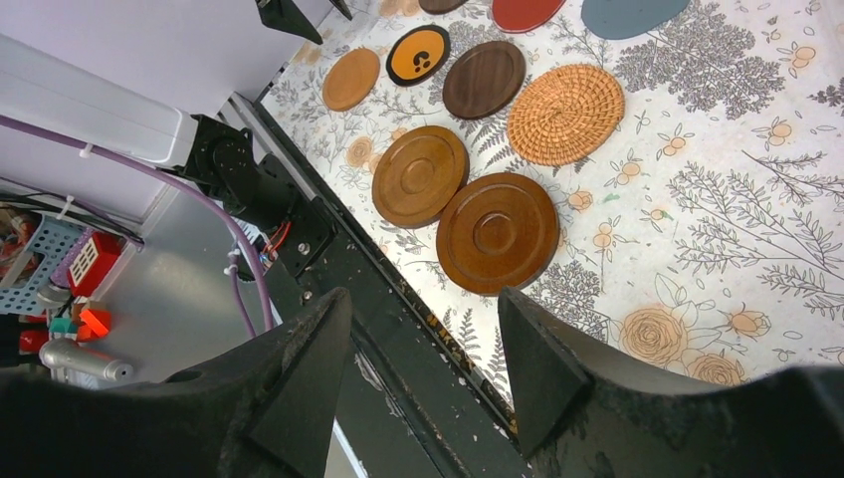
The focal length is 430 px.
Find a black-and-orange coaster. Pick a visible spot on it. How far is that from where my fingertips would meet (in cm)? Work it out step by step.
Where the fingertips would meet: pixel (423, 297), depth: about 14.9 cm
Black-and-orange coaster: pixel (420, 50), depth: about 50.1 cm
Forward = object depth - fingertip depth = 50.1 - 14.9 = 35.2 cm
Right of the fingertips: about -0.6 cm
Down from the fingertips: about -24.4 cm
Distance = sqrt(forward^2 + right^2 + down^2) = sqrt(35.2^2 + (-0.6)^2 + (-24.4)^2) = 42.8 cm
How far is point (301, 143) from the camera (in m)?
0.572
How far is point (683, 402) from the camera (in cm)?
4.3
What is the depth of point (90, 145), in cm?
36.9
